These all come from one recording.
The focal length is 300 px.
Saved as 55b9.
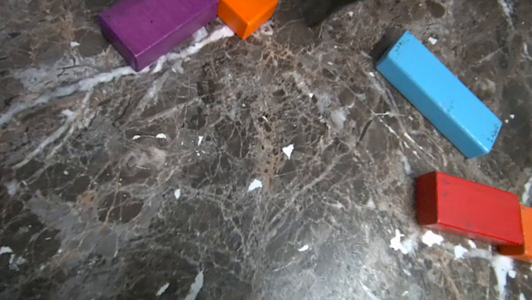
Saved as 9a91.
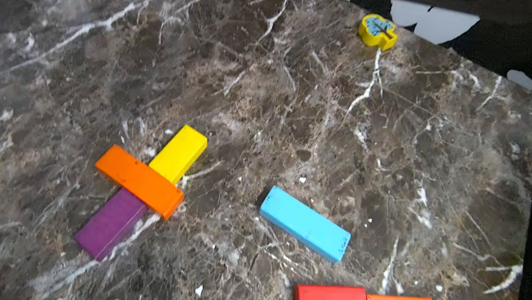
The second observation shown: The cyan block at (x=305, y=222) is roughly 1.2 inches across.
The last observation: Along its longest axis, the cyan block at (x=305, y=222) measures 3.4 inches.
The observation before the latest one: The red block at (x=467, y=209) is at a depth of 6.9 inches.
